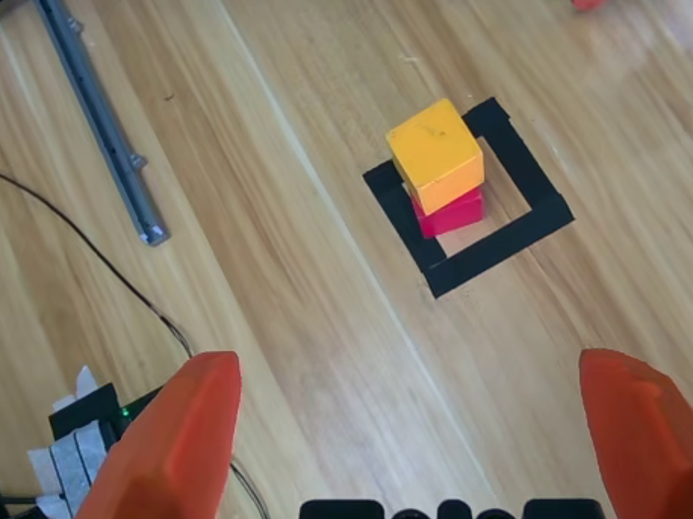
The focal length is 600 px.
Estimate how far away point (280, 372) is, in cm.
39.9
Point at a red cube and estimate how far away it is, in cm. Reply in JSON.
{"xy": [466, 211], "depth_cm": 36.5}
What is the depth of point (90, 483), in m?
0.390
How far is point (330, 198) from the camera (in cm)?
41.1
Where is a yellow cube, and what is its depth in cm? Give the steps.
Position in the image: (436, 150)
Edges: (414, 117), (460, 195)
Span in the image = √((460 − 414)² + (195 − 117)²) = 91 px
True span ≈ 5.0 cm
Depth = focal length × true span ÷ span in the image = 600 × 5.0 ÷ 91 = 33.0 cm
